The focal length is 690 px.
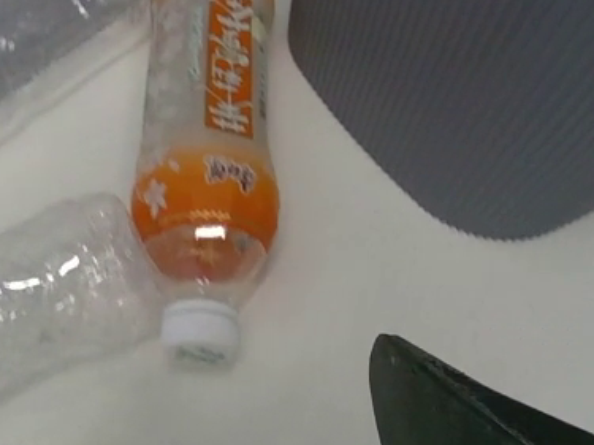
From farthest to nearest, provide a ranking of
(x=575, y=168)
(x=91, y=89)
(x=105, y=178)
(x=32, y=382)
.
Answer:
(x=91, y=89), (x=105, y=178), (x=575, y=168), (x=32, y=382)

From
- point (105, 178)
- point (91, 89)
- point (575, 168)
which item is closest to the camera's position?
point (575, 168)

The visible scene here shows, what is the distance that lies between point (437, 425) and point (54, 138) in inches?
11.38

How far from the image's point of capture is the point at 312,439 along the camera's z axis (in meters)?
0.290

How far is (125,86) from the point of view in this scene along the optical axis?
37.1 cm

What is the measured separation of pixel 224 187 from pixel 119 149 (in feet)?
0.336

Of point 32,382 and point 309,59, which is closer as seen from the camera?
point 32,382

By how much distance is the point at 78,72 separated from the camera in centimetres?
36.3

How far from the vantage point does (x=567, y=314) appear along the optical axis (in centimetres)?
34.5

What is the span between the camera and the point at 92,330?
0.965 ft

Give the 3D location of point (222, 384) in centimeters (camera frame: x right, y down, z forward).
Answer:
(-3.3, 7.0, 29.4)

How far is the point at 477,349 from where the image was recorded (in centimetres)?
32.6

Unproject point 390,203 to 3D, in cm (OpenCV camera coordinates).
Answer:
(4.6, -0.9, 36.1)

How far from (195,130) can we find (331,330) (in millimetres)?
110

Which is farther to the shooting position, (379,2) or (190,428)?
(379,2)

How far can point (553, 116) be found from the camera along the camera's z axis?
27.9cm

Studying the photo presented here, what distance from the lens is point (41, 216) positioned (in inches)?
12.45

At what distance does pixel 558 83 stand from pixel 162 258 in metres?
0.162

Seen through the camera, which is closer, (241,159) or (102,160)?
(241,159)

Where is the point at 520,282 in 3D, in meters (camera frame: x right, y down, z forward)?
(0.106, 0.030, 0.349)

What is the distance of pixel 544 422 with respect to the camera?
9.8 cm

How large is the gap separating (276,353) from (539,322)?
0.418 feet

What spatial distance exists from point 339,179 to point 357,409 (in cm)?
12.1
